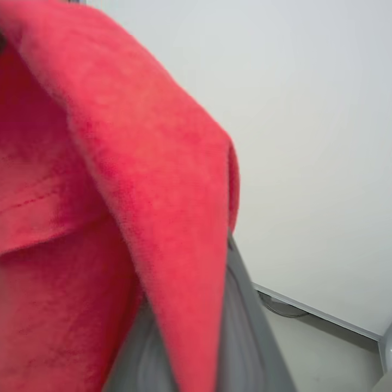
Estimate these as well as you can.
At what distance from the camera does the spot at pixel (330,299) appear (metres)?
0.656 metres
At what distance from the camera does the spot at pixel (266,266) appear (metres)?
0.708 metres
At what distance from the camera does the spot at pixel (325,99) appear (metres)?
0.516 metres
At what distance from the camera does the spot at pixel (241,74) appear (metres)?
0.573 metres
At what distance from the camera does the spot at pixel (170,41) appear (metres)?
0.621 metres
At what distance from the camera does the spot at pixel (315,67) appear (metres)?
0.505 metres
